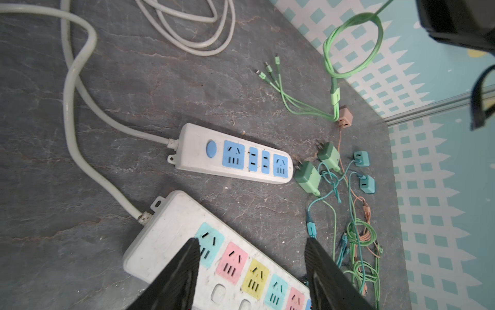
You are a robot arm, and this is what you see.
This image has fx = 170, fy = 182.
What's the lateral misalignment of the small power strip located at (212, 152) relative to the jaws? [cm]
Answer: 4.6 to the left
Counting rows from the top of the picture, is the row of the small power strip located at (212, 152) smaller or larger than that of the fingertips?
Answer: smaller
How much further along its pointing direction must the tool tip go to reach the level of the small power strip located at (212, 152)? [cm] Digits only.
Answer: 13.4
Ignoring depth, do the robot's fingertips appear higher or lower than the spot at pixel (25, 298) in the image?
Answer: higher
